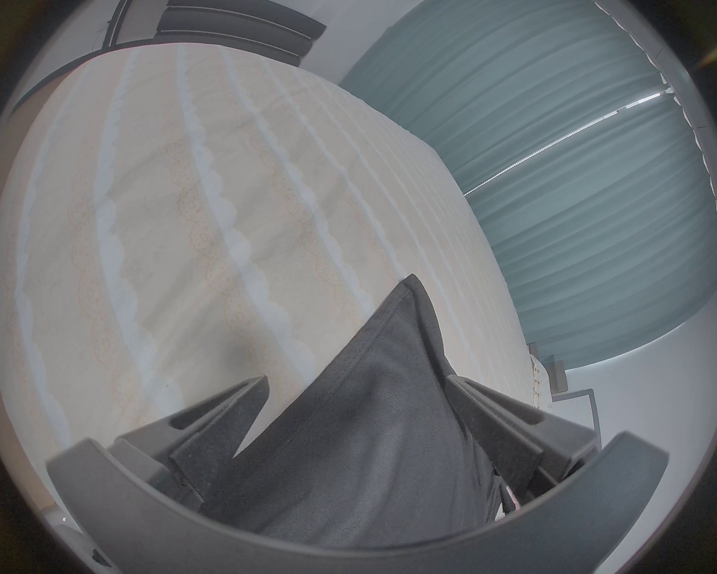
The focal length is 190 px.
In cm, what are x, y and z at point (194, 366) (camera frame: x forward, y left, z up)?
(7.9, 8.5, -4.1)

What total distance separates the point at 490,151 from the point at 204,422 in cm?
163.8

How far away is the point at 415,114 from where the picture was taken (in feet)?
3.768

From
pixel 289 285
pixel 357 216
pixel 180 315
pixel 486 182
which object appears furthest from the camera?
pixel 486 182

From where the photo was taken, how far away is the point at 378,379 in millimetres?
147

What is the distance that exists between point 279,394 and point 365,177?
0.898 ft

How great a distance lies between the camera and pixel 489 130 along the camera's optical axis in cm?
91.4

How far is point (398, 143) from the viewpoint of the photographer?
0.472 m

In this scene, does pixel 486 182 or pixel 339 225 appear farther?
pixel 486 182

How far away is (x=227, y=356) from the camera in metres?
0.092

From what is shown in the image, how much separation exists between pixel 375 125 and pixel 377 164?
0.760ft

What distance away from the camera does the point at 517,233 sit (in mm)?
1077

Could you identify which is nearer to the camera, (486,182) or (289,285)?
(289,285)

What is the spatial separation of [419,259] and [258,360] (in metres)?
0.237

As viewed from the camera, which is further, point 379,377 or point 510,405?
point 379,377

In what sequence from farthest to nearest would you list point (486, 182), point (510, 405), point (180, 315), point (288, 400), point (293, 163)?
point (486, 182) → point (293, 163) → point (288, 400) → point (180, 315) → point (510, 405)

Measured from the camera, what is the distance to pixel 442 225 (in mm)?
409

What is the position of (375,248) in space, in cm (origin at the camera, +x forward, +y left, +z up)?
(20.9, -1.9, 4.3)

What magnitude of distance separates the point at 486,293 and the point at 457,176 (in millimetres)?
1111

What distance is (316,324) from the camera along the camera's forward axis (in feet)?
0.445

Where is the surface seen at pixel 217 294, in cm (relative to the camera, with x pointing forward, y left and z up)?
(9.8, 8.2, -0.4)

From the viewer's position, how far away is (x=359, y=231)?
7.92 inches

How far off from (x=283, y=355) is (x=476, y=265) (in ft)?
1.912
